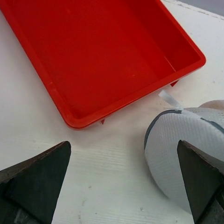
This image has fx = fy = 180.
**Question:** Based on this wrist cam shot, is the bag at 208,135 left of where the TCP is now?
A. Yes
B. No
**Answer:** B

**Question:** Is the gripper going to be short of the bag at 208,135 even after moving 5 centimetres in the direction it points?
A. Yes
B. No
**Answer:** B

